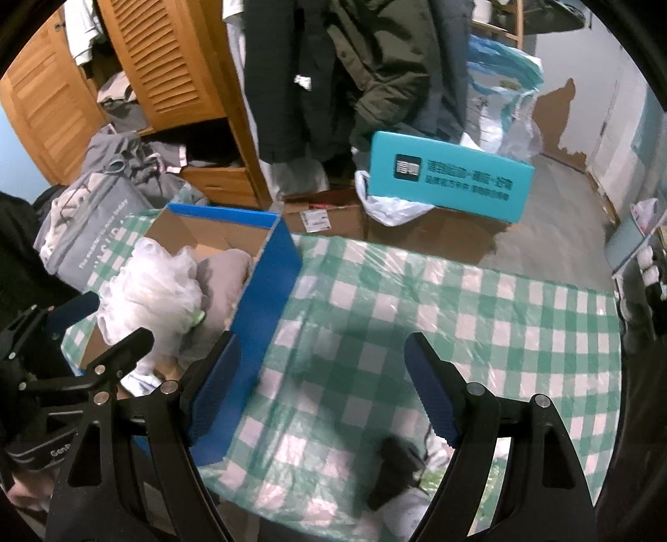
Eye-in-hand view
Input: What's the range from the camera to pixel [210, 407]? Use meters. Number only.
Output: 0.075
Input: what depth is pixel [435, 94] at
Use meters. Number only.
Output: 0.371
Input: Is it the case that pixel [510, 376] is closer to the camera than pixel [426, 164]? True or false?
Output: True
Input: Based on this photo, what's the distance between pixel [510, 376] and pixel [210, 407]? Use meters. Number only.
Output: 0.360
